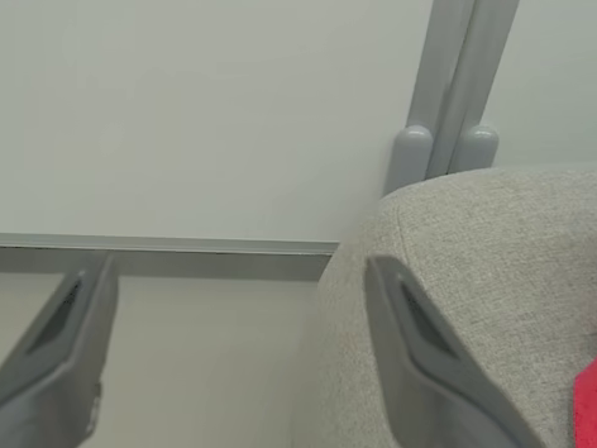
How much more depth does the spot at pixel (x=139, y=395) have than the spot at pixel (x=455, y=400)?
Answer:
54.6 centimeters.
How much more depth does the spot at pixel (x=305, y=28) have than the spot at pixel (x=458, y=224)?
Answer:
23.3 centimeters.
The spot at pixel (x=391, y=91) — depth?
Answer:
62.9 centimeters.
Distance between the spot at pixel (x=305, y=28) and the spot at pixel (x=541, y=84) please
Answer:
24.1 centimeters.
